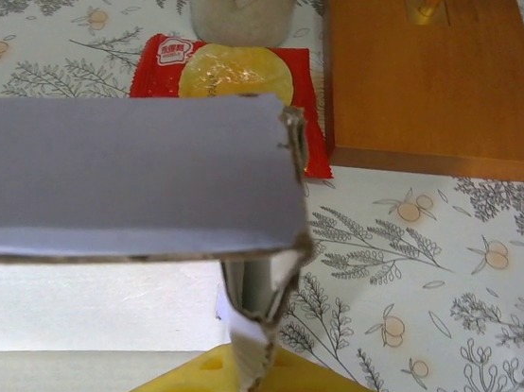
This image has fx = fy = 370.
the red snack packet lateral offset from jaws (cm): left by 3.4
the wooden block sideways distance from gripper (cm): right by 10.7
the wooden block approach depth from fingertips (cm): 13.8
